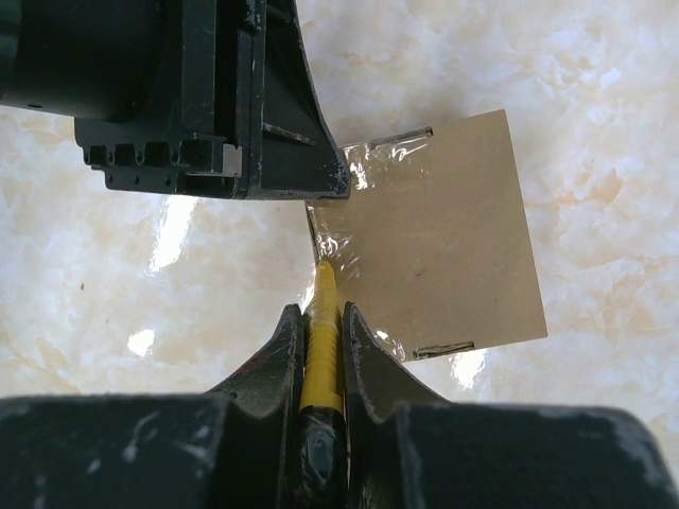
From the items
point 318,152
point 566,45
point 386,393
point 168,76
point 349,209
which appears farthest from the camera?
point 566,45

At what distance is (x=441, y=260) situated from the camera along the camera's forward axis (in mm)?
201

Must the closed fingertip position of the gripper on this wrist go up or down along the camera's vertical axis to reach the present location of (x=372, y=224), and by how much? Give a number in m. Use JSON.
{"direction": "up", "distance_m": 0.037}

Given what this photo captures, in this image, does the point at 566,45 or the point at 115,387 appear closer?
the point at 566,45

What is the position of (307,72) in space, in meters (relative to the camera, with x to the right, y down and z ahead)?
(-0.012, -0.071, 0.158)

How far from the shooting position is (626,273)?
25.1cm

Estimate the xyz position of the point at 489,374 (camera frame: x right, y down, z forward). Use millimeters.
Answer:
(95, 74, 263)

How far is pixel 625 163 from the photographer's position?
0.810ft

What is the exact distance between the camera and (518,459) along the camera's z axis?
0.101ft

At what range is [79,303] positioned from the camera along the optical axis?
28.4 centimetres

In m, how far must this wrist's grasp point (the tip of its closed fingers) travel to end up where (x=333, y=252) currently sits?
0.060

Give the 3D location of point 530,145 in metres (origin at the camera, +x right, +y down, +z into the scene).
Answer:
(0.116, -0.068, 0.251)

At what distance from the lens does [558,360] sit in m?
0.258

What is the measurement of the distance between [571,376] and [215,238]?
243mm

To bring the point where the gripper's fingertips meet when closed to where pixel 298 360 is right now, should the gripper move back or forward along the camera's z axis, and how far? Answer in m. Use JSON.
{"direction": "back", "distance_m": 0.050}

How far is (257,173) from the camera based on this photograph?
0.135 m

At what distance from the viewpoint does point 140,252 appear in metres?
0.278

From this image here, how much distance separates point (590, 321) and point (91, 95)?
0.912 ft

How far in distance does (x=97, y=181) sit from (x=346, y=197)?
0.604 ft

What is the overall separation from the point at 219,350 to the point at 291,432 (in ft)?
0.689

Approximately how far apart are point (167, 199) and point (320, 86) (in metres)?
0.124

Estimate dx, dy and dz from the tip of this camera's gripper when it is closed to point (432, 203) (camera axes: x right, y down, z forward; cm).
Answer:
(4.8, -4.6, 5.0)

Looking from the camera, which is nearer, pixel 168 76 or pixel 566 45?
pixel 168 76

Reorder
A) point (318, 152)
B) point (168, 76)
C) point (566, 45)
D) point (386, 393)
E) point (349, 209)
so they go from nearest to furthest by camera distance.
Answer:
point (386, 393) < point (168, 76) < point (318, 152) < point (349, 209) < point (566, 45)

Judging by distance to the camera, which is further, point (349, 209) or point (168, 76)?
point (349, 209)

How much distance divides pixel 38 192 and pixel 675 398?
43.4 centimetres

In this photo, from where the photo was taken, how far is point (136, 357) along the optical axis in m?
0.283
